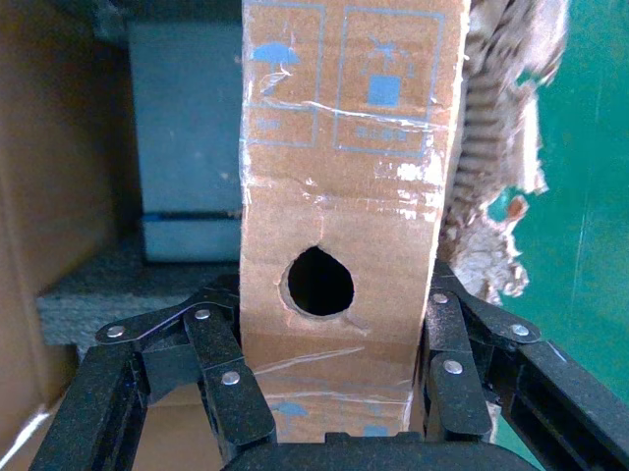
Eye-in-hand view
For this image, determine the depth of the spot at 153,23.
35.0cm
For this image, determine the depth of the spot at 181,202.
38.6cm
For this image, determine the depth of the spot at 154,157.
37.7cm
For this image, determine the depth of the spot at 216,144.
37.6cm
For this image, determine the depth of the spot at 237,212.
38.7cm
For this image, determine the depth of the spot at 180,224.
37.5cm
